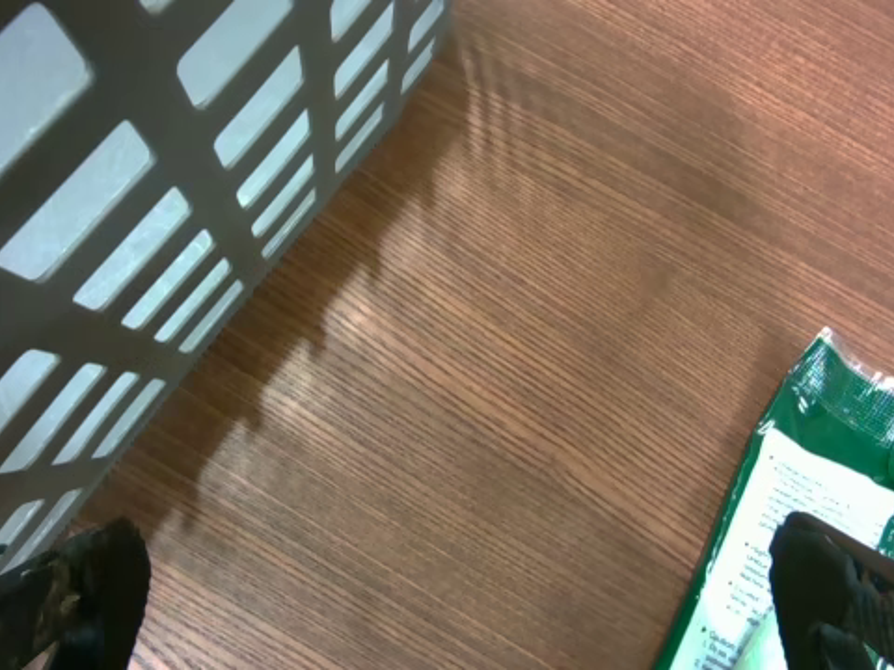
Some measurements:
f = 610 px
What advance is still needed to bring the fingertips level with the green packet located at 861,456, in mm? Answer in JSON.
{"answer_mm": 116}
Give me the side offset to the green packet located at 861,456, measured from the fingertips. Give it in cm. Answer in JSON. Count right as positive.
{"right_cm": 15.2}
